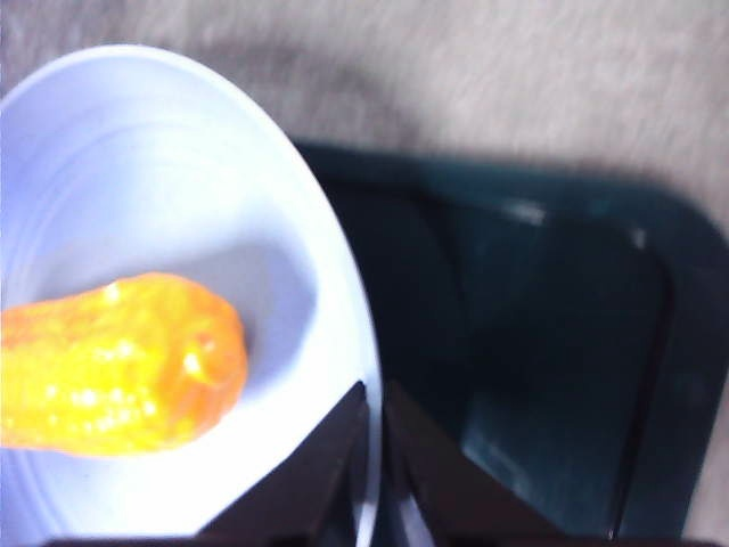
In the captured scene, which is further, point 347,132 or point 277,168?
point 347,132

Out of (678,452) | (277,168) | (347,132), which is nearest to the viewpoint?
(678,452)

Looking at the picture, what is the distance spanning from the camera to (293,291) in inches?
5.56

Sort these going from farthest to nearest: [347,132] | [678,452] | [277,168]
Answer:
[347,132] > [277,168] > [678,452]

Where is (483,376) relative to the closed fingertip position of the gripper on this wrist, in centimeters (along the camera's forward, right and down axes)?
(1.0, 2.7, -0.3)

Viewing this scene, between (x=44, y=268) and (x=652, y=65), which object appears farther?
(x=44, y=268)

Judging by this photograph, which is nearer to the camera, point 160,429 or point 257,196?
point 160,429

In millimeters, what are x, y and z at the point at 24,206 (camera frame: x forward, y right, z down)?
(176, -119, -22)

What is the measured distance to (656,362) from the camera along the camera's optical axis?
0.377ft

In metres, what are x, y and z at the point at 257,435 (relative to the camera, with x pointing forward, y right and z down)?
(0.146, -0.033, 0.047)

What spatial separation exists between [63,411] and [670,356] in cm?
14.4

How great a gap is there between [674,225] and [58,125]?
6.73 inches

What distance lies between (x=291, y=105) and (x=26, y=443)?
0.125 m

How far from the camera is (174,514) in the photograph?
160 mm

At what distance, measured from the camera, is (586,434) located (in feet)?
0.399

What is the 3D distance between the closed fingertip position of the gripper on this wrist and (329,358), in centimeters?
1.9

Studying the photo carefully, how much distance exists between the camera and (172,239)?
161 mm

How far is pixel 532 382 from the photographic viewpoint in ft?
0.419

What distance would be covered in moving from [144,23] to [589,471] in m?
0.212

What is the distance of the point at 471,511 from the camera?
0.226 feet

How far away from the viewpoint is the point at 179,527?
0.519 feet

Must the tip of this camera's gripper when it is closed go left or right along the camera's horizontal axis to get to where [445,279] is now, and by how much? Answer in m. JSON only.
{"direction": "right", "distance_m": 0.018}

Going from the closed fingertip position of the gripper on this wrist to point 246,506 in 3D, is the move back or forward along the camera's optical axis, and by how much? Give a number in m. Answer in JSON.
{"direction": "back", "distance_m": 0.052}

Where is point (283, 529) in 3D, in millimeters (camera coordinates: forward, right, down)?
(66, -12, 33)

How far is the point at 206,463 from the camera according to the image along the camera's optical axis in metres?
0.155

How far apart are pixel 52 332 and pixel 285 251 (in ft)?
0.209

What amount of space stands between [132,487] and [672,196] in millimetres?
176
